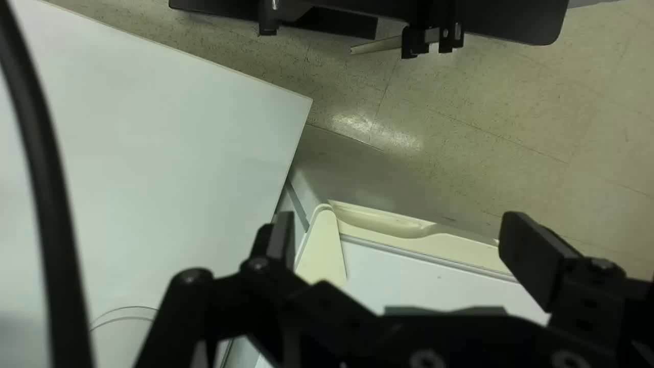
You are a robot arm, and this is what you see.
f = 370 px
What's the z-distance of the spot at 187,311 from the camera?
A. 0.06 m
B. 0.05 m
C. 0.13 m
D. 0.09 m
=> D
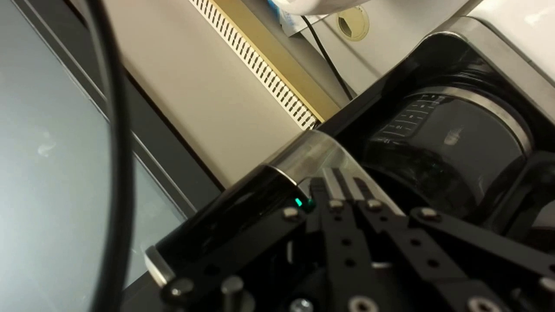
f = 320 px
What's the z-distance of the spot at 308,50 from the camera?
A. 0.39 m
B. 2.05 m
C. 0.67 m
D. 1.18 m
=> C
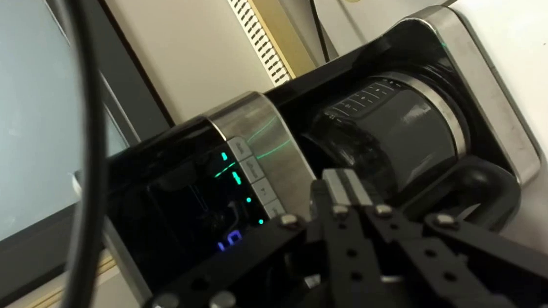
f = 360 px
What's the z-distance of the spot at 180,145 from the camera?
A. 0.24 m
B. 0.15 m
C. 0.10 m
D. 0.38 m
=> A
